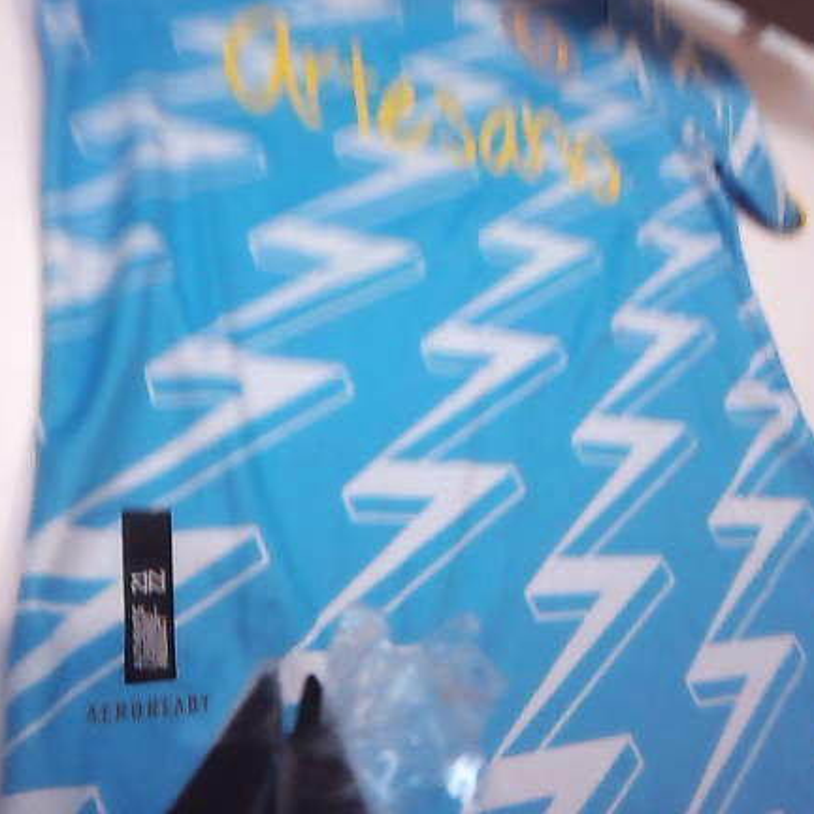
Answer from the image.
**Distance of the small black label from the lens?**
About 11in.

